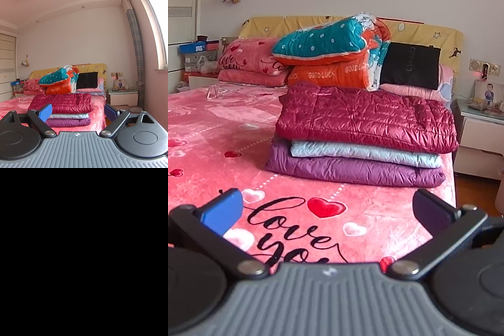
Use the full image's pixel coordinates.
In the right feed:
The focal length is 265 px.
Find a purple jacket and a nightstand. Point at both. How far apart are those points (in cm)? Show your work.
Purple jacket: pixel (355, 170), depth ≈ 66.0 cm
Nightstand: pixel (495, 133), depth ≈ 139.6 cm
Difference across the image ≈ 95.6 cm
Depth difference = 139.6 - 66.0 = 73.6 cm
Straight-line distance = √(difference across the image² + depth difference²) = √(95.6² + 73.6²) = 120.6 cm
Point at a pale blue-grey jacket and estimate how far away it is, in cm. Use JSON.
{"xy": [366, 152], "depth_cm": 65.4}
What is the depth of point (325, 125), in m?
0.631
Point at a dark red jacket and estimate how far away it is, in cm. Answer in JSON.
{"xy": [366, 115], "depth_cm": 66.0}
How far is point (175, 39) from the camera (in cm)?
228.1
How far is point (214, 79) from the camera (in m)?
2.079
